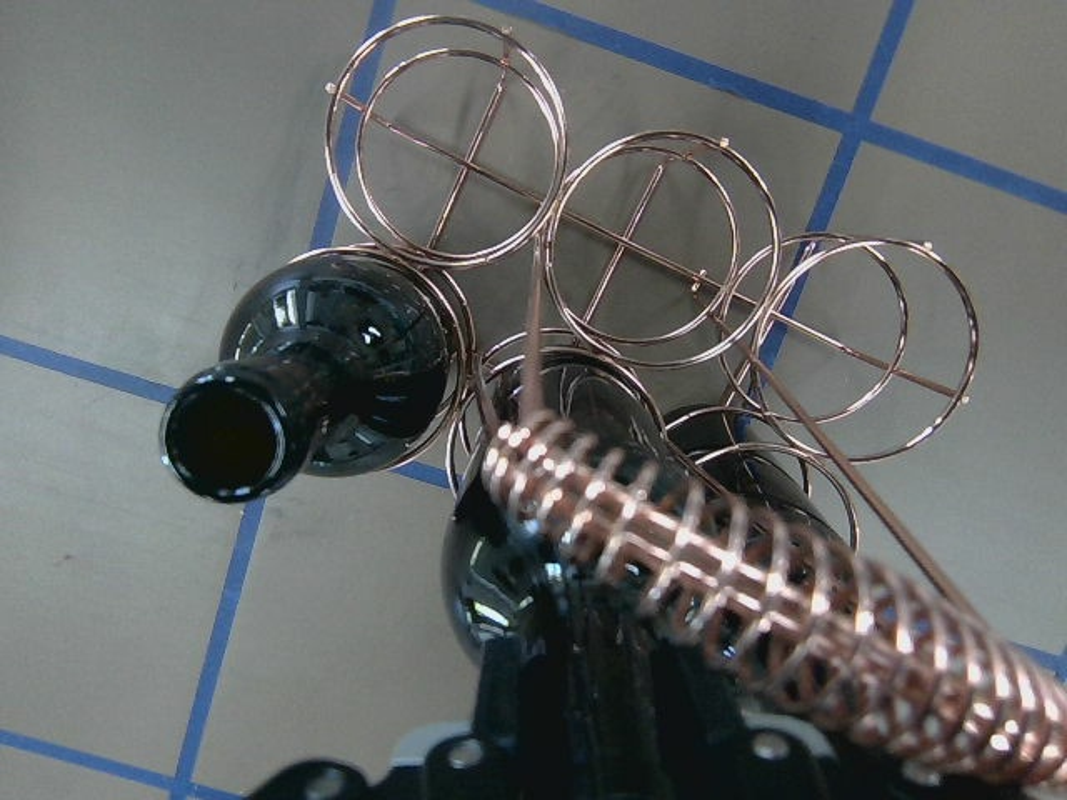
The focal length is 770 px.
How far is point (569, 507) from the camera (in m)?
0.115
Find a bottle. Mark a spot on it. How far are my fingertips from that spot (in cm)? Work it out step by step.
Where the fingertips would meet: pixel (595, 684), depth: about 16.0 cm
Bottle: pixel (327, 382), depth: about 18.6 cm
Ahead = object depth - fingertip depth = 18.6 - 16.0 = 2.6 cm
Right of the fingertips: about -6.3 cm
Down from the fingertips: about -6.3 cm
Distance = sqrt(ahead^2 + right^2 + down^2) = sqrt(2.6^2 + (-6.3)^2 + (-6.3)^2) = 9.3 cm
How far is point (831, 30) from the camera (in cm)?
36.8
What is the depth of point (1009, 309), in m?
0.400
